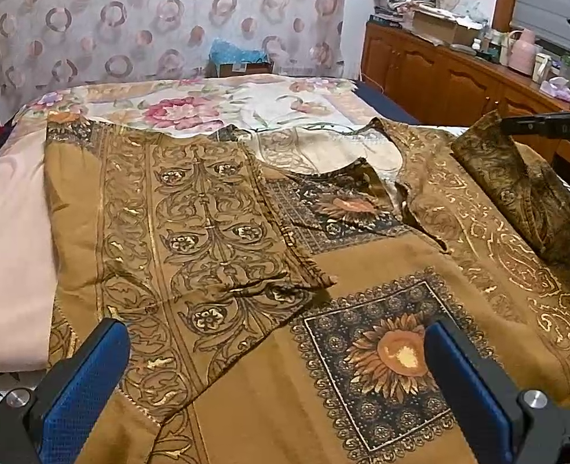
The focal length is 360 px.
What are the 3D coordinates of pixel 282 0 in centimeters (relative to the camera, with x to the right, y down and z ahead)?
(-0.2, -128.0, 170.3)

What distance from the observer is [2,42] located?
1.26 m

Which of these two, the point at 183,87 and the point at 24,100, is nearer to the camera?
the point at 183,87

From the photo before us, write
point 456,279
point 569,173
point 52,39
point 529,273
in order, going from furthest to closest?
1. point 52,39
2. point 569,173
3. point 529,273
4. point 456,279

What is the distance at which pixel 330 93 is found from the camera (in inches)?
51.33

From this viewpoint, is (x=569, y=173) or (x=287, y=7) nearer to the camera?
(x=569, y=173)

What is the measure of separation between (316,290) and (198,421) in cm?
9.5

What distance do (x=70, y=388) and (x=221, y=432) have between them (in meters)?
0.08

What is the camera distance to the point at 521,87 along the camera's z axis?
1154 mm

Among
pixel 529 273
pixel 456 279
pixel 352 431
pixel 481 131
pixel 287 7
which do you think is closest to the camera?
pixel 352 431

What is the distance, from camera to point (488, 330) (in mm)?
165

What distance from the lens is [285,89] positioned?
127.1cm

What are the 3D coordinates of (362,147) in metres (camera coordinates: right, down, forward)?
(0.079, -0.085, 0.352)

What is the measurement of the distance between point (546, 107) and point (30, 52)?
244.1cm

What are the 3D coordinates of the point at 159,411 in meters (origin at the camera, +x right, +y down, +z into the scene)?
(-0.053, 0.076, 0.132)

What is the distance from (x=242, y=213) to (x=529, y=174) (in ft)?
0.89

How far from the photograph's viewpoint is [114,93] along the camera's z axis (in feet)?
3.65

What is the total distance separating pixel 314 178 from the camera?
29.0cm

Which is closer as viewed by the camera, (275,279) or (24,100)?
(275,279)

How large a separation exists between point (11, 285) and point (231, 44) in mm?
1950

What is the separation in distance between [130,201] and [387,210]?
7.28 inches

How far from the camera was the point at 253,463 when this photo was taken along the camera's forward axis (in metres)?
0.12

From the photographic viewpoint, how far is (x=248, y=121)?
102.1cm
